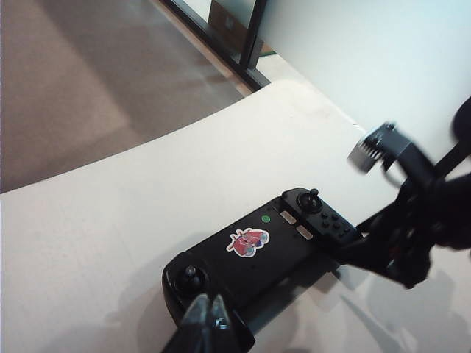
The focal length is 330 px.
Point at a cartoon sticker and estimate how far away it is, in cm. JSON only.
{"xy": [247, 240], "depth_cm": 36.2}
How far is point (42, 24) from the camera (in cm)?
173.8
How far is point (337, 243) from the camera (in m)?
0.37
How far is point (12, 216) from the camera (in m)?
0.34
